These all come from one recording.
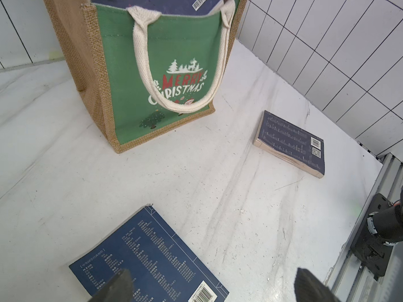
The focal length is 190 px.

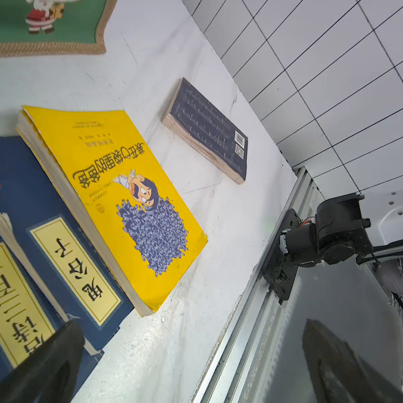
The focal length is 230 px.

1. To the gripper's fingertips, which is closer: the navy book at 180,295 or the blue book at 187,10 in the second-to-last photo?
navy book
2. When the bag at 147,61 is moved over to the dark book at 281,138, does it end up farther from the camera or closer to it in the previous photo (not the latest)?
farther
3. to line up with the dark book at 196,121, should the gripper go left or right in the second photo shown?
right
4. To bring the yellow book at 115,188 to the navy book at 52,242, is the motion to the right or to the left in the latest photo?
left
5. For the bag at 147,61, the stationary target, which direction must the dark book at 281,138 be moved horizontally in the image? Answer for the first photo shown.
left
